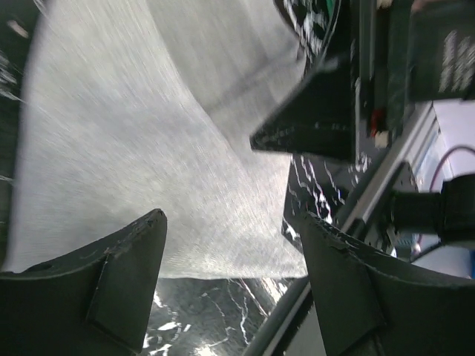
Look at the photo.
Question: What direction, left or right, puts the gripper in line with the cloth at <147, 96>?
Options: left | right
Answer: left

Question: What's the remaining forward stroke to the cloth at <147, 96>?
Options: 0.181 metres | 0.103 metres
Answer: 0.103 metres

